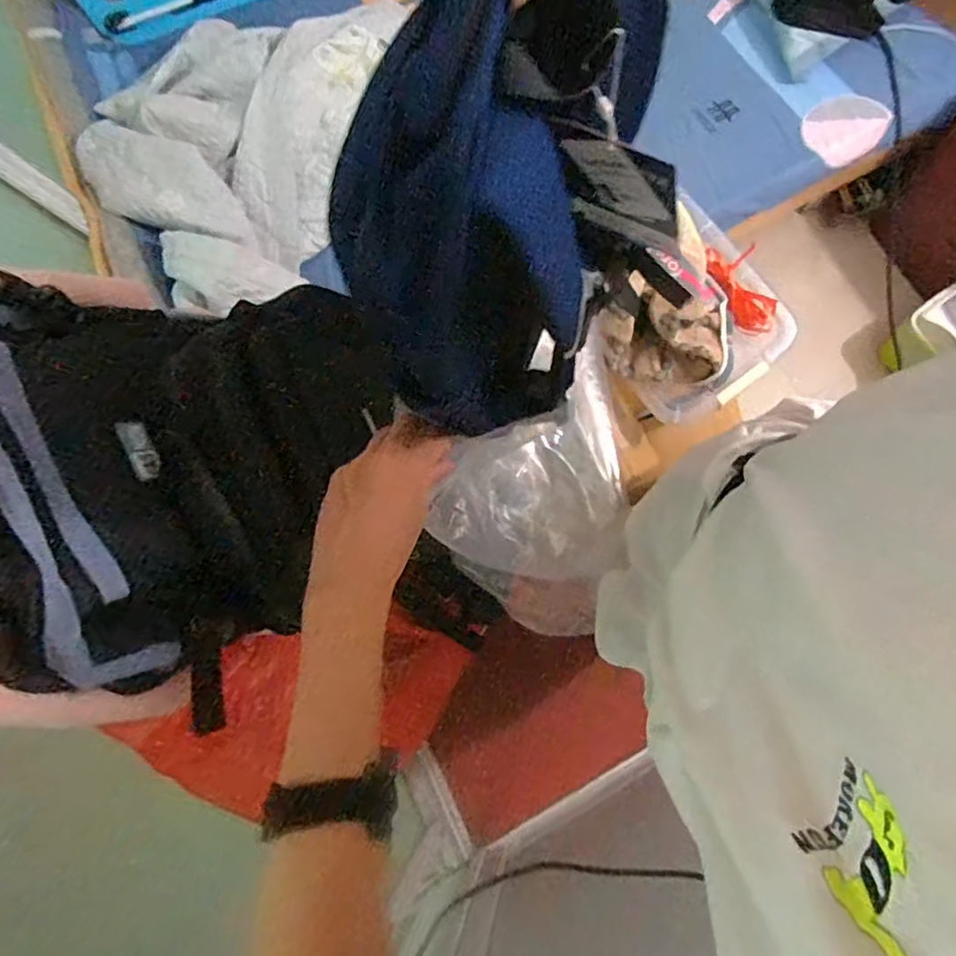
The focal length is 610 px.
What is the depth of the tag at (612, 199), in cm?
41.6
